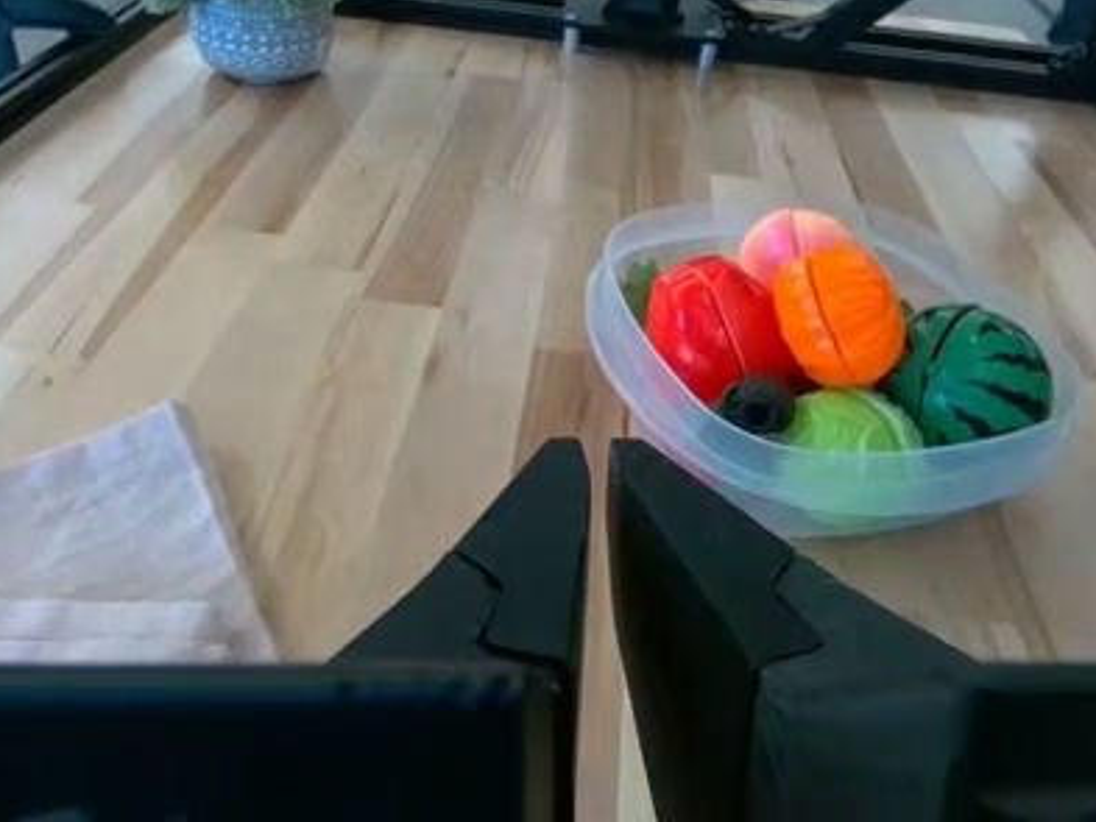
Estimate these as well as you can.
If you widened the canvas to add room next to the dark berry on the side away from the striped melon, which edge would you extend, left or right?
Left.
If the dark berry were packed so it is in the same image column as the striped melon, would that mean pushing it right?
Yes.
To push the green ball aside, should the gripper travel along the right or left part of the frame?
Right.
